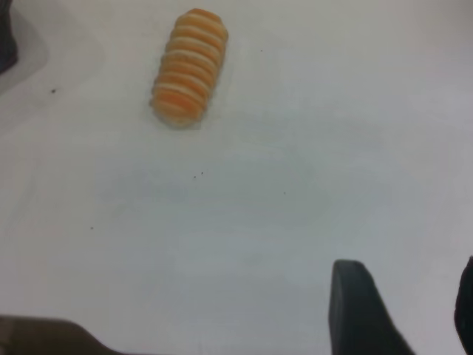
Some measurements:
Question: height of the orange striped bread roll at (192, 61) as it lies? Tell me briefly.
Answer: The orange striped bread roll at (192, 61) rises 44 millimetres from the table.

